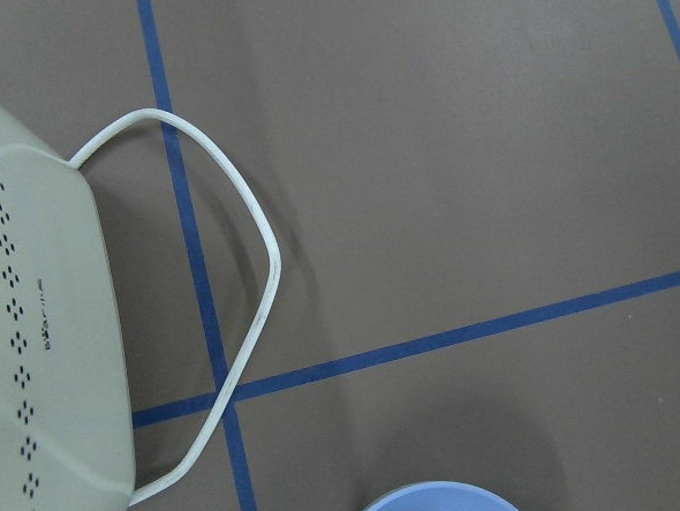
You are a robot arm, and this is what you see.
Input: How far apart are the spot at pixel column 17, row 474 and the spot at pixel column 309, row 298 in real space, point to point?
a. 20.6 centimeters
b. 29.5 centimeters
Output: a.
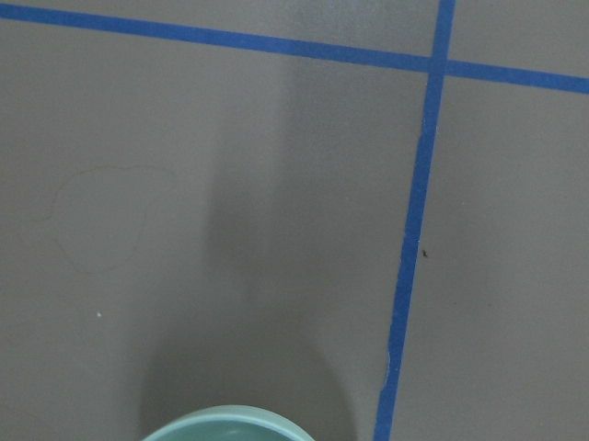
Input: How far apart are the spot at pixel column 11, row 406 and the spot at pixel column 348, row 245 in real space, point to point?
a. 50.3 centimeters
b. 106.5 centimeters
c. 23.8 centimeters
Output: c.
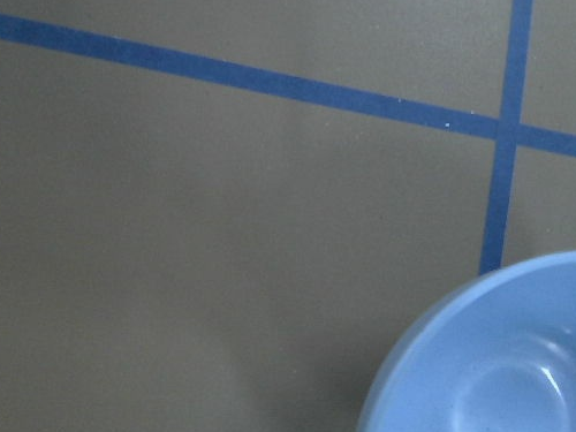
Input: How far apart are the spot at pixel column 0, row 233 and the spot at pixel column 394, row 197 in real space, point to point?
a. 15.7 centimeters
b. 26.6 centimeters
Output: a.
